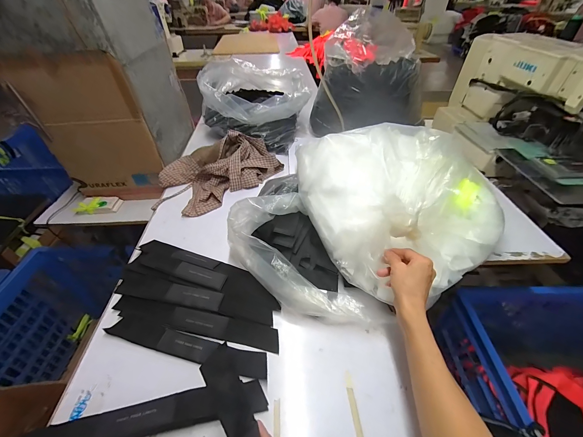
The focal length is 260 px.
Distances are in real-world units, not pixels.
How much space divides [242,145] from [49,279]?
0.937 meters

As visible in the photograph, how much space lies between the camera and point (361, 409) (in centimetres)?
40.2

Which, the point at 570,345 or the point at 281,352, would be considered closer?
the point at 281,352

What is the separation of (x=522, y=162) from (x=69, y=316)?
176.7 centimetres

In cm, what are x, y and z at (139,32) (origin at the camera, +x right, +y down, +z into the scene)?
(-42.6, -52.2, 71.4)

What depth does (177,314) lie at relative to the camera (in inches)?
18.68

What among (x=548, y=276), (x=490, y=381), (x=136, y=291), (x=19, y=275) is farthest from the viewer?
(x=548, y=276)

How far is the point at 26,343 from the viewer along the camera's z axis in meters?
0.926

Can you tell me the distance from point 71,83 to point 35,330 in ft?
2.974

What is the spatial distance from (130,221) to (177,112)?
417 millimetres

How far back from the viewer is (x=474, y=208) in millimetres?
468

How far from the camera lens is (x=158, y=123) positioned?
0.780 meters

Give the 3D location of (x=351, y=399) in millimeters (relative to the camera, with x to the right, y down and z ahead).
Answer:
(92, 281, 396)

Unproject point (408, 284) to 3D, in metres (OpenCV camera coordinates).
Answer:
(0.169, 0.096, 0.368)

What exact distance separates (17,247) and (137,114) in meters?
1.041

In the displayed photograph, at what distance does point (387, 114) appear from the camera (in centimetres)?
86.2

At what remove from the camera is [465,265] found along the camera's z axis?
444 millimetres

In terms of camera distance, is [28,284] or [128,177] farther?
[28,284]

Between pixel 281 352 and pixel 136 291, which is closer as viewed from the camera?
pixel 281 352

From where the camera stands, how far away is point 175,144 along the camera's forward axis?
2.934ft

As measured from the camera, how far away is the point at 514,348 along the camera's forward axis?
1.072 metres

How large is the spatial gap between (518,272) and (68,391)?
1770 millimetres

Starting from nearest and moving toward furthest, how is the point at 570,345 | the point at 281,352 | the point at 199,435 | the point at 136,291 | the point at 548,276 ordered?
the point at 199,435, the point at 281,352, the point at 136,291, the point at 570,345, the point at 548,276
